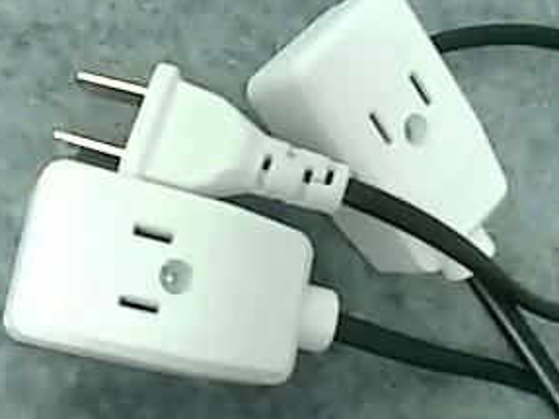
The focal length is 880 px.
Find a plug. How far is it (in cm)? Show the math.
Pixel: (137, 273)
Opposite edges: (19, 244), (336, 318)
Apparent span = sqrt((336 - 19)**2 + (318 - 244)**2) = 326 px
Actual span ~ 5.7 cm
Depth = focal length * actual span / apparent span = 880 * 5.7 / 326 = 15.4 cm
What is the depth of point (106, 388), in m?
0.160
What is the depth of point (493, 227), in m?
0.192
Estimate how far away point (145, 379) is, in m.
0.162
